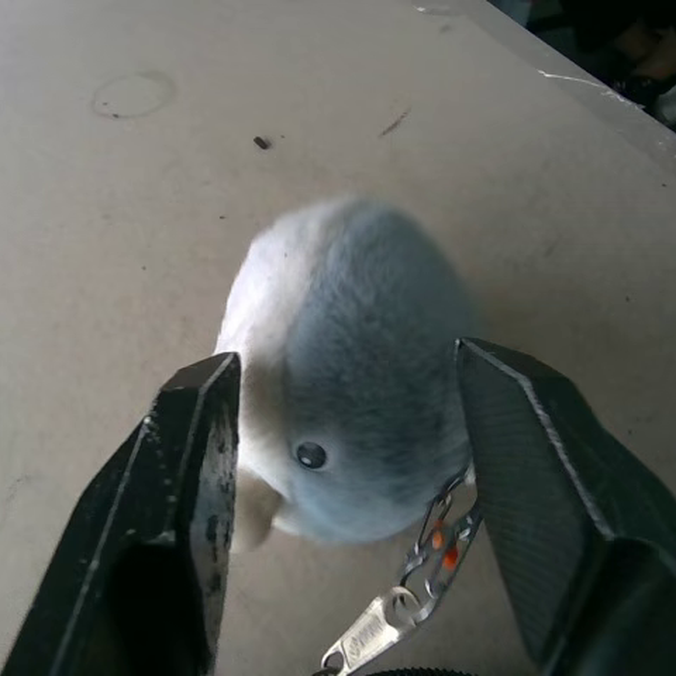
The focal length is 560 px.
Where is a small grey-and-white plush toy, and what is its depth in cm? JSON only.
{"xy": [340, 379], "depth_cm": 10.0}
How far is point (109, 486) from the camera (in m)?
0.067
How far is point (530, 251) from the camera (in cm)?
18.7
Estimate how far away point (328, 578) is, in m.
0.116
